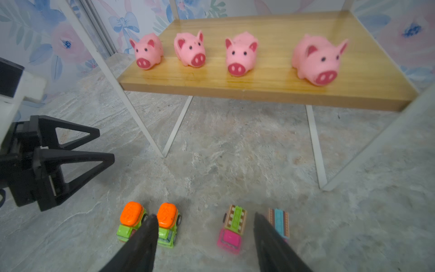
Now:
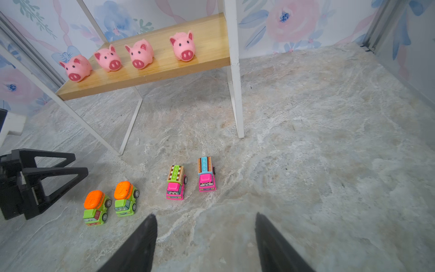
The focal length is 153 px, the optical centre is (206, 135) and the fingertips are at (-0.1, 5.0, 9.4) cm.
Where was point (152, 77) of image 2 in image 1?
[253, 95]
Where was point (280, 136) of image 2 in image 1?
[386, 209]
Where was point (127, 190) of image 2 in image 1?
[172, 219]
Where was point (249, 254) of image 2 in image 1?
out of view
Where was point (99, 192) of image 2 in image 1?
[138, 206]
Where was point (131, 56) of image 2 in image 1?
[231, 55]
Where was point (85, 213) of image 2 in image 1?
[121, 229]
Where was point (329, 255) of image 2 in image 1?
out of view
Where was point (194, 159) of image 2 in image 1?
[256, 198]
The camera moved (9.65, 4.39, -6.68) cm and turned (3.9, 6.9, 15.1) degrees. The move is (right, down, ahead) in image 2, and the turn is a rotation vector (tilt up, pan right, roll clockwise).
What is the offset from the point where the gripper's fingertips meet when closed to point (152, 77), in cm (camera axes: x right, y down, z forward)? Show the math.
Same point in image 1: (253, 95)
Lens distortion: small
Without the rotation = (253, 95) rotated by (-3.9, -6.9, -15.1) degrees = (223, 99)
Disparity in x = 223 − 152 = 71 px
Pixels from centre = 223 − 206 = 17 px
Depth = (focal length × move right − pixels from centre × move ahead) ÷ disparity = (153 × 9.65 − 17 × (-6.68)) ÷ 71 = (1476.45 − (-113.56)) ÷ 71 = 1590.01 ÷ 71 = 22.4 cm
Right of the camera ≈ -7.8 cm
Down from the camera ≈ -8.0 cm
From the fingertips = (right, down, depth) − fingertips = (-7.8, -8.0, 22.4) − (-0.1, 5.0, 9.4) = (-7.7, -13.0, 13.0) cm
Between the fingers? no
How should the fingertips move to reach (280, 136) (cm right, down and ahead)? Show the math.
Same point in image 1: (386, 209)
Lens distortion: small
Without the rotation = (386, 209) rotated by (-3.9, -6.9, -15.1) degrees = (363, 169)
Disparity in x = 363 − 280 = 83 px
Pixels from centre = 363 − 206 = 157 px
Depth = (focal length × move right − pixels from centre × move ahead) ÷ disparity = (153 × 9.65 − 157 × (-6.68)) ÷ 83 = (1476.45 − (-1048.76)) ÷ 83 = 2525.21 ÷ 83 = 30.4 cm
Right of the camera = (x − centre x) × depth ÷ focal length = (280 − 206) × 30.4 ÷ 153 = 14.7 cm
Down from the camera = (y − centre y) × depth ÷ focal length = (136 − 135) × 30.4 ÷ 153 = 0.2 cm
From the fingertips = (right, down, depth) − fingertips = (14.7, 0.2, 30.4) − (-0.1, 5.0, 9.4) = (14.8, -4.8, 21.0) cm
Between the fingers? no
